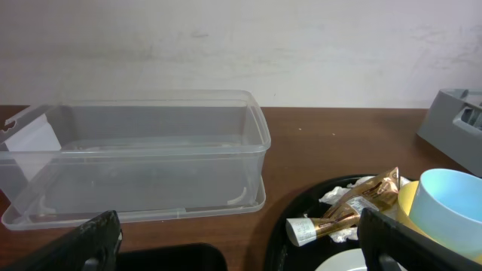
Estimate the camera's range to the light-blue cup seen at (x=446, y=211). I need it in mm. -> 220 mm
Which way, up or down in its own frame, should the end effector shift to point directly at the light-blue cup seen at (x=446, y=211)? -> down
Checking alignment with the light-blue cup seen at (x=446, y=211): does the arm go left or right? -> right
